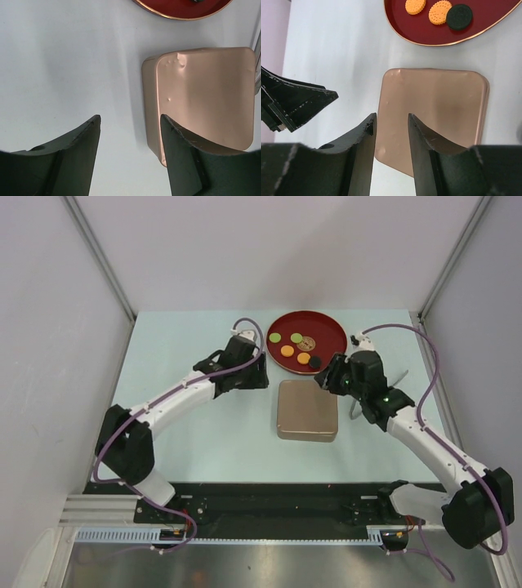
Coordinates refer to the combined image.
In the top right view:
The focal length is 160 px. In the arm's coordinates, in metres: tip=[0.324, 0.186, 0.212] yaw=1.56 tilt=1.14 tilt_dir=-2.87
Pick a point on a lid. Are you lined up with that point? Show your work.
Lid: at (436, 106)
Spot straight below the gripper: (434, 120)
Offset right in the picture ≈ 0.005 m
Offset up in the picture ≈ 0.022 m
Picture right, in the arm's axes = (cos(yaw), sin(yaw)) = (cos(1.56), sin(1.56)) = (0.011, 1.000)
Picture up, in the arm's axes = (-sin(yaw), cos(yaw)) = (-1.000, 0.011)
Move = offset right · picture right + offset up · picture up = 0.005 · (0.011, 1.000) + 0.022 · (-1.000, 0.011) = (-0.022, 0.005) m
Goal = tip + move = (0.324, 0.186) + (-0.022, 0.005) = (0.302, 0.191) m
Length of the move = √((-0.022)² + 0.005²) = 0.023 m
Lined up (within 0.02 m)? 0.023 ≥ 0.02, so no
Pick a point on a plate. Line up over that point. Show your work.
Plate: at (424, 34)
Spot straight below the gripper: (434, 120)
Offset right in the picture ≈ -0.029 m
Offset up in the picture ≈ 0.186 m
Picture right, in the arm's axes = (cos(yaw), sin(yaw)) = (cos(1.56), sin(1.56)) = (0.011, 1.000)
Picture up, in the arm's axes = (-sin(yaw), cos(yaw)) = (-1.000, 0.011)
Move = offset right · picture right + offset up · picture up = -0.029 · (0.011, 1.000) + 0.186 · (-1.000, 0.011) = (-0.186, -0.027) m
Goal = tip + move = (0.324, 0.186) + (-0.186, -0.027) = (0.138, 0.159) m
Length of the move = √((-0.186)² + (-0.027)²) = 0.188 m
Lined up before moving (within 0.02 m)? 0.188 ≥ 0.02, so no
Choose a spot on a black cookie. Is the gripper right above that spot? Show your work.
Black cookie: at (459, 16)
Spot straight below the gripper: (434, 120)
Offset right in the picture ≈ 0.046 m
Offset up in the picture ≈ 0.191 m
Picture right, in the arm's axes = (cos(yaw), sin(yaw)) = (cos(1.56), sin(1.56)) = (0.011, 1.000)
Picture up, in the arm's axes = (-sin(yaw), cos(yaw)) = (-1.000, 0.011)
Move = offset right · picture right + offset up · picture up = 0.046 · (0.011, 1.000) + 0.191 · (-1.000, 0.011) = (-0.190, 0.048) m
Goal = tip + move = (0.324, 0.186) + (-0.190, 0.048) = (0.134, 0.234) m
Length of the move = √((-0.190)² + 0.048²) = 0.196 m
Lined up (within 0.02 m)? 0.196 ≥ 0.02, so no
